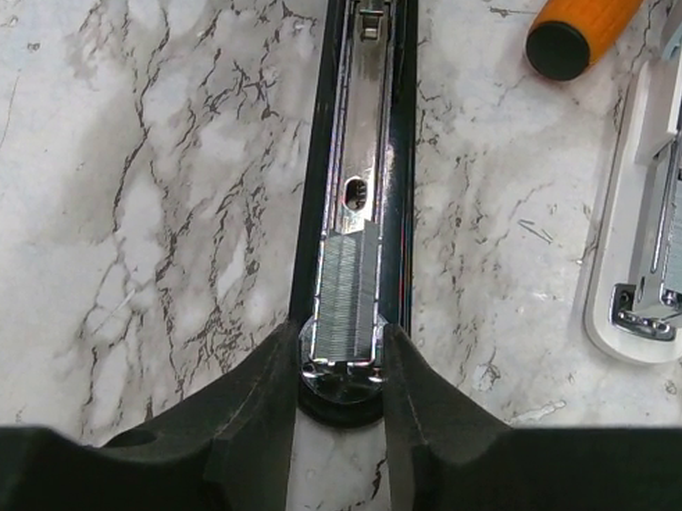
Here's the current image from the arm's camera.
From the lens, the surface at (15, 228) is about 176mm away.
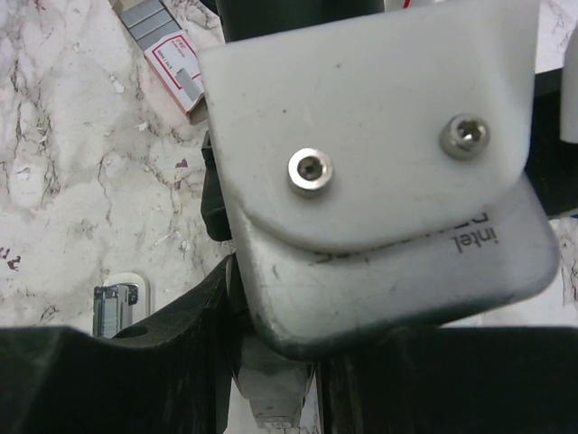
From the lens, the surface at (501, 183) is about 44mm away.
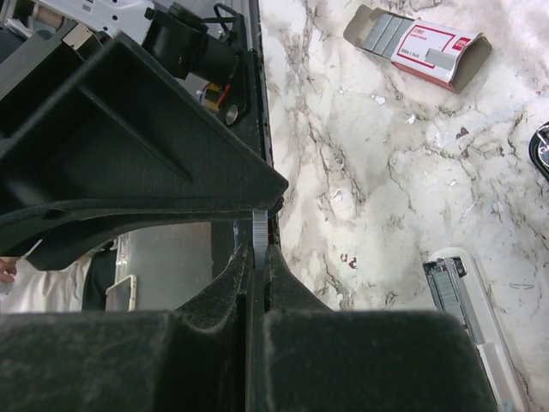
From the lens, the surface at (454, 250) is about 228mm away.
